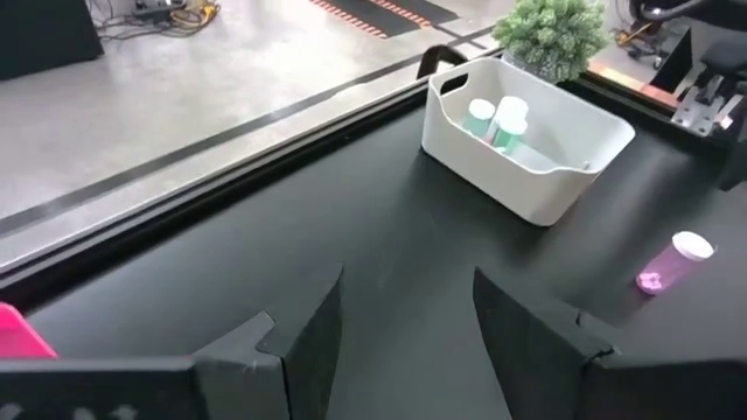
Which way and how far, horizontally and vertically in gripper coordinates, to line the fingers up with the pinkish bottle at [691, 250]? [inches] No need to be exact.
right 10 inches; down 3 inches
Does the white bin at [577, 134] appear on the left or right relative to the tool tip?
right
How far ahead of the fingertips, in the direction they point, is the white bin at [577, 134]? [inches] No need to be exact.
14 inches
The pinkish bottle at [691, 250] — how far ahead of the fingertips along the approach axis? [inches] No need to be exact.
7 inches
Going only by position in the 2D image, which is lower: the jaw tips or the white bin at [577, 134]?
the jaw tips
